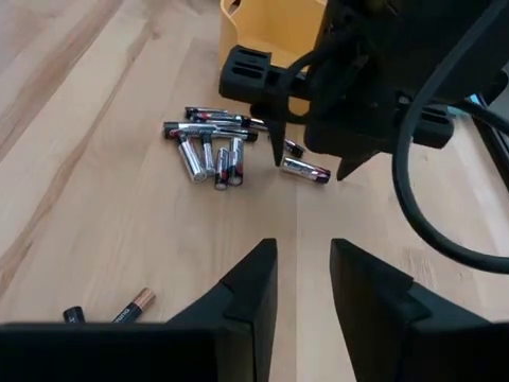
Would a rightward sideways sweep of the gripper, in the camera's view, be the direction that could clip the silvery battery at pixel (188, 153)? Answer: no
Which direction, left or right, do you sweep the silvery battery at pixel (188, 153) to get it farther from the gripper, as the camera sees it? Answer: left
